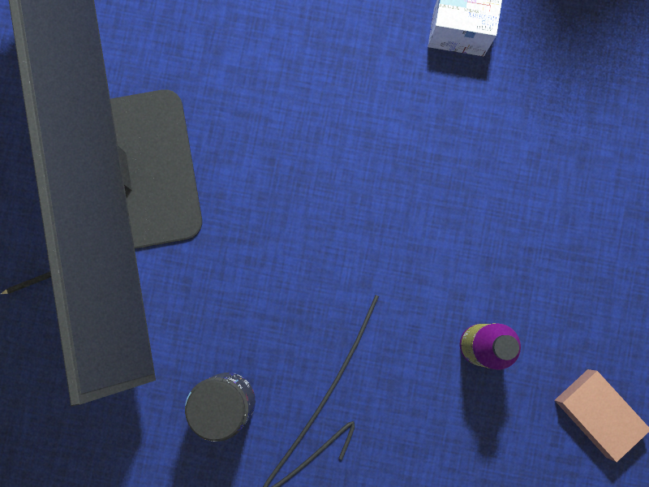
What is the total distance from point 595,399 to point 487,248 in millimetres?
253

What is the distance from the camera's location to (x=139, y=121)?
1.284m

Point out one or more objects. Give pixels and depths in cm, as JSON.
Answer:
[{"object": "block", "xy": [603, 415], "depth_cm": 121.4}, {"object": "bottle", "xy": [490, 346], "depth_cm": 110.9}]

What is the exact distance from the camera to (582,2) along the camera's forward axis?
1.313 metres

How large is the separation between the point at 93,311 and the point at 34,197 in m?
0.454

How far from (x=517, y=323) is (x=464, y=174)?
22.5 centimetres

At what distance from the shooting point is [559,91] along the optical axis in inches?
51.21

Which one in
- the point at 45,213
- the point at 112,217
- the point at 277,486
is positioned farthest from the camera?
the point at 277,486

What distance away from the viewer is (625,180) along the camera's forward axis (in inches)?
50.74

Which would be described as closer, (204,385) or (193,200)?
(204,385)

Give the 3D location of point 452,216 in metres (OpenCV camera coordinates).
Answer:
(0.183, -0.039, 1.283)

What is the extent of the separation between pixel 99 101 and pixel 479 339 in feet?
1.839

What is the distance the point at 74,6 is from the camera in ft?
3.476

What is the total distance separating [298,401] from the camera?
125.7 centimetres

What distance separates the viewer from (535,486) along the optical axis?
124.8 cm

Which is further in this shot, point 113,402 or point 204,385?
point 113,402

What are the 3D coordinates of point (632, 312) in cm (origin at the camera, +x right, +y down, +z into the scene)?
(43.7, 9.7, 127.1)

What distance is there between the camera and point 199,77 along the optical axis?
4.266ft
